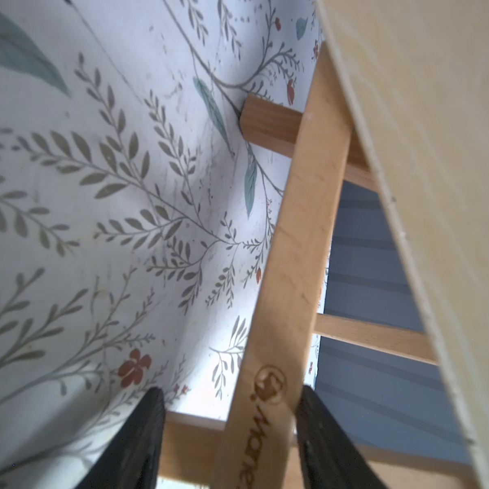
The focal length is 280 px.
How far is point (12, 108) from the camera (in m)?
0.066
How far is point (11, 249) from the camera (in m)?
0.068
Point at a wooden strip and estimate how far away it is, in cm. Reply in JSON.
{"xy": [256, 440], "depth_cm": 8.4}
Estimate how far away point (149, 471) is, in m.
0.081
